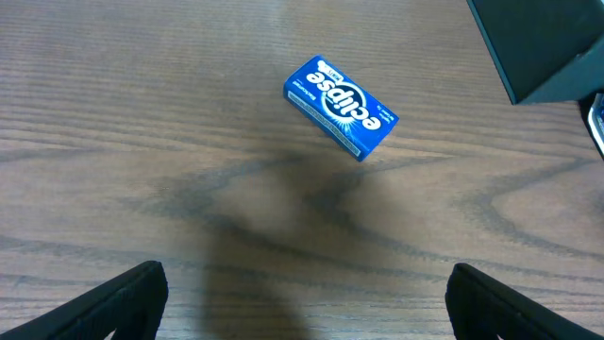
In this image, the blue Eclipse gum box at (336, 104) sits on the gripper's right.
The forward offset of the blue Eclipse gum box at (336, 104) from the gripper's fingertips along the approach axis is 137mm.
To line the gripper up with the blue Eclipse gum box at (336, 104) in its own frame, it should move 22mm to the right and 21mm up.
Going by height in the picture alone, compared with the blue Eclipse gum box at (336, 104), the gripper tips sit lower.
